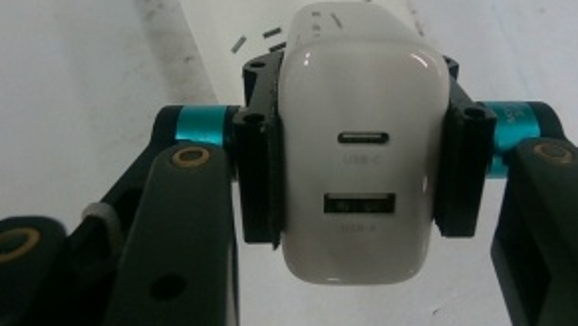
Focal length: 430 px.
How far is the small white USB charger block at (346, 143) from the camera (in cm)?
9.3
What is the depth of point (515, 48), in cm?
20.6
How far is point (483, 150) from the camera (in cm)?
8.7
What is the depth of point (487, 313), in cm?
20.5
